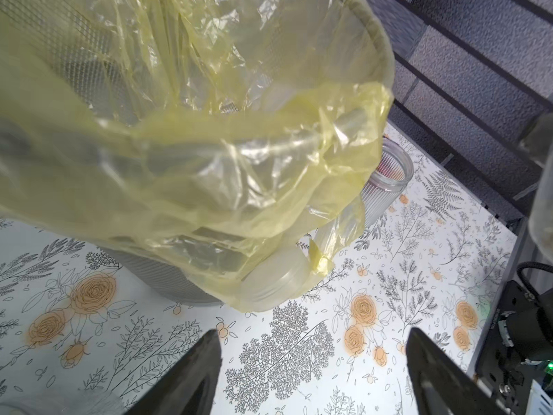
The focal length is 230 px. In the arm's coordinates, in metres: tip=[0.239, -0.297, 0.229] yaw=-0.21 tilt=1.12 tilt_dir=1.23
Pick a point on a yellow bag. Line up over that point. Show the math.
Yellow bag: pixel (200, 80)
Where the gripper would land: (261, 371)
Offset right in the image ≈ -0.101 m
Offset up in the image ≈ 0.204 m
Image right, in the arm's axes = (cos(yaw), sin(yaw)) = (cos(-0.21), sin(-0.21)) = (0.978, -0.208)
Image up, in the arm's axes = (-sin(yaw), cos(yaw)) = (0.208, 0.978)
Move = offset right × image right + offset up × image up = -0.101 × (0.978, -0.208) + 0.204 × (0.208, 0.978) = (-0.056, 0.221) m
New position = tip + move = (0.239, -0.297) + (-0.056, 0.221) = (0.183, -0.076) m
Length of the move = √((-0.056)² + 0.221²) = 0.228 m
Lined up before the move (within 0.02 m)? 0.228 ≥ 0.02, so no
